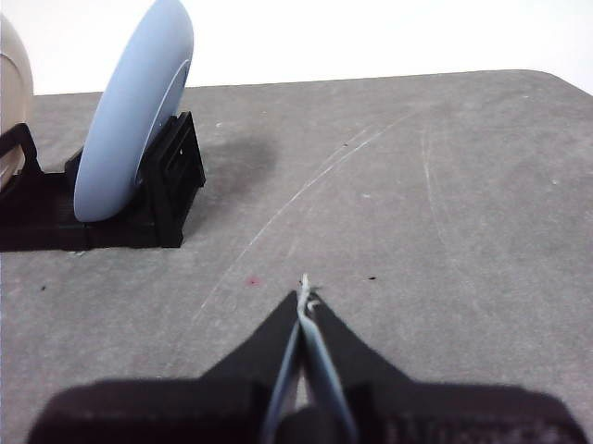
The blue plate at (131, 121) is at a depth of 27 centimeters.
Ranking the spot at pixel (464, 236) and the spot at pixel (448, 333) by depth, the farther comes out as the spot at pixel (464, 236).
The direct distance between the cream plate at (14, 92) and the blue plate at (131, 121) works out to 20 centimeters.
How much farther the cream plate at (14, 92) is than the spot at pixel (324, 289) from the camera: 8 centimeters.
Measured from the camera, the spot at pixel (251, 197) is 42 centimeters away.
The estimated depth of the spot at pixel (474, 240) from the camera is 34 centimeters.
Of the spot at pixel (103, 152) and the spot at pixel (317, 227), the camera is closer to the spot at pixel (103, 152).
